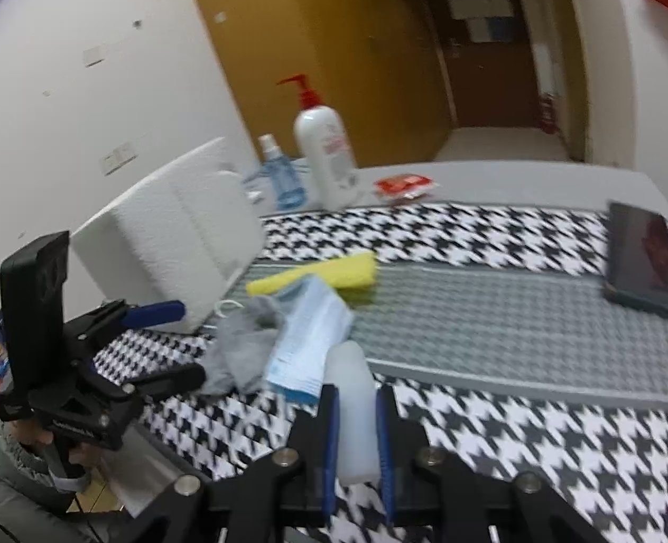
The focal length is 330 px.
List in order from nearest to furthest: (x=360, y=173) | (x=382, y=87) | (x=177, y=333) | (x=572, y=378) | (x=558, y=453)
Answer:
(x=558, y=453) → (x=572, y=378) → (x=177, y=333) → (x=360, y=173) → (x=382, y=87)

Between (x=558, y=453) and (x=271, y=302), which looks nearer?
(x=558, y=453)

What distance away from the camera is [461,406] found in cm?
16.9

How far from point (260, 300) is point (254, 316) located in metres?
0.02

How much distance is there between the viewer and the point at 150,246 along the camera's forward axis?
274mm

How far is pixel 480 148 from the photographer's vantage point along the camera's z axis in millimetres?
2685

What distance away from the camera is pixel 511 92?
280.8 cm

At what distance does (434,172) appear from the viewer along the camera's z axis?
0.46 metres

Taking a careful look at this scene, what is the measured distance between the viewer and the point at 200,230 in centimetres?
33.0

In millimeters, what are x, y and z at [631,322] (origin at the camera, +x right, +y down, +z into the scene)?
(216, 29, 159)

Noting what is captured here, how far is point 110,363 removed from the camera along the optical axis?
13.73 inches

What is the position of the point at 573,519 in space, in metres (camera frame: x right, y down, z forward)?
(0.052, 0.052, 0.040)

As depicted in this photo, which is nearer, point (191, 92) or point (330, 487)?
point (330, 487)

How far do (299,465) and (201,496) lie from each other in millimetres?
27

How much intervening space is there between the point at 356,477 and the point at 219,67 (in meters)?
1.94

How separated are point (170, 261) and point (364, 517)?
278 millimetres

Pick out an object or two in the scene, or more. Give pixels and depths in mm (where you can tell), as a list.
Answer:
- white foam tube (352,411): 114 mm
- small clear spray bottle (279,174)

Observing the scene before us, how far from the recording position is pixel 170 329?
334mm
